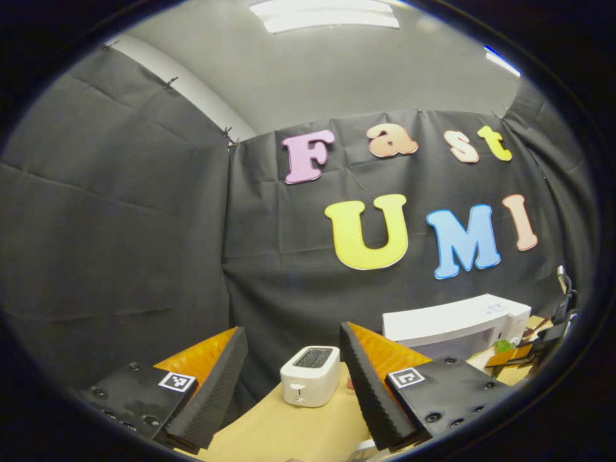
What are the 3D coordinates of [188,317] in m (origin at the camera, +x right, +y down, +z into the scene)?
(-0.435, 0.369, 0.604)

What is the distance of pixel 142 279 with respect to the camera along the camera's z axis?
0.48 meters

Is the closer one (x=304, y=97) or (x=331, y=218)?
(x=331, y=218)

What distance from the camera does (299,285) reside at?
0.81 meters

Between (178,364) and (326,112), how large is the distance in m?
2.94

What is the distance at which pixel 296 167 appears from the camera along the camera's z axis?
3.437ft

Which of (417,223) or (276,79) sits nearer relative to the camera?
(417,223)

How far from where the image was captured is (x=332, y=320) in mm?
738

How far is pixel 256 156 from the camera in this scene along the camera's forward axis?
1.14 metres

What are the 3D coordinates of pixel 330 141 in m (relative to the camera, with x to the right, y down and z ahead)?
(0.137, -0.573, 1.057)

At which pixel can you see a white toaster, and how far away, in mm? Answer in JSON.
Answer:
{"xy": [310, 375], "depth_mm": 400}

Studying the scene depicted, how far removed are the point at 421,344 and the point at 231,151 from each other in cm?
144.2

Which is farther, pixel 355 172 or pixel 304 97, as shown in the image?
pixel 304 97

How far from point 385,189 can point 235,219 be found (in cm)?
72.7

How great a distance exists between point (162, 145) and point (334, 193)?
0.83m

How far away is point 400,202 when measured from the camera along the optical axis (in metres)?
0.83

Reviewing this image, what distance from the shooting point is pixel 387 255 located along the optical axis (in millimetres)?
772

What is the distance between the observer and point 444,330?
0.37 m
